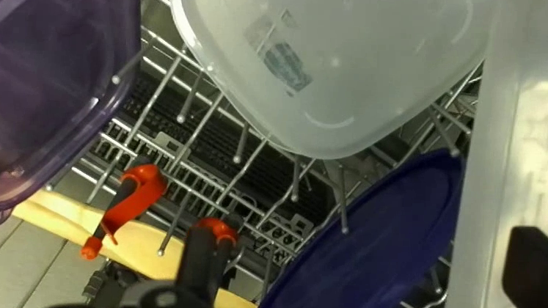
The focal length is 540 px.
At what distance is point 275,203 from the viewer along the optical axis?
1.365ft

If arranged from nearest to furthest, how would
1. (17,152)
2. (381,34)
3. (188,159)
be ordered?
1. (381,34)
2. (17,152)
3. (188,159)

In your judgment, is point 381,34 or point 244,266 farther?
point 244,266

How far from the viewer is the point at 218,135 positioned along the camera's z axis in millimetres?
406

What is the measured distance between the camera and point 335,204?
43.0 centimetres

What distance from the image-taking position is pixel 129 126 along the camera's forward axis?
39.1 centimetres

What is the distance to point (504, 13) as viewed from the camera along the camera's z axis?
214mm

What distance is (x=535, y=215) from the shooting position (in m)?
0.178

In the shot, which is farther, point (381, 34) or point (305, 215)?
point (305, 215)

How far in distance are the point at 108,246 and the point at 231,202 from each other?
99 mm

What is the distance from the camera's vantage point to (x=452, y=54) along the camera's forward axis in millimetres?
263

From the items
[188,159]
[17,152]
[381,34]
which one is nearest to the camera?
[381,34]

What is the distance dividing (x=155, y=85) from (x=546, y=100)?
0.877ft

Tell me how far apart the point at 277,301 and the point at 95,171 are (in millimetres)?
165

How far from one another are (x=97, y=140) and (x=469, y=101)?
26.1 centimetres

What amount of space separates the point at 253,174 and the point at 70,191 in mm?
141

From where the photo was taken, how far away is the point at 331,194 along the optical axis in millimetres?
435

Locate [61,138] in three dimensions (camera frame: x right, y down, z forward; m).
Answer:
(-0.140, -0.010, 0.353)

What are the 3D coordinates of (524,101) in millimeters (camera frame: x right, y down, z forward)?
(88, -18, 195)

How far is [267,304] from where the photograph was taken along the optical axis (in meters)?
0.369

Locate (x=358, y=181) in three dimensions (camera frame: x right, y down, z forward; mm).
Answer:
(64, 21, 409)

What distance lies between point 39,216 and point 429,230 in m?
0.298

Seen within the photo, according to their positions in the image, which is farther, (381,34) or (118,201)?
(118,201)
